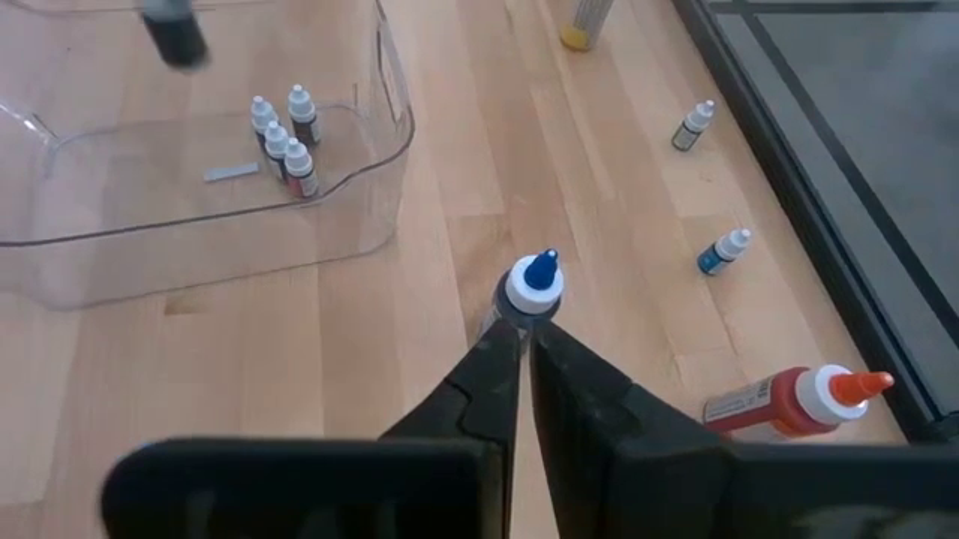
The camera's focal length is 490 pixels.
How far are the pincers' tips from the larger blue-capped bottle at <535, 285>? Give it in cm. about 12.9 cm
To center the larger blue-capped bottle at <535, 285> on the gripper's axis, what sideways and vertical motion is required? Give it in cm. 1.7 cm right / 3.4 cm down
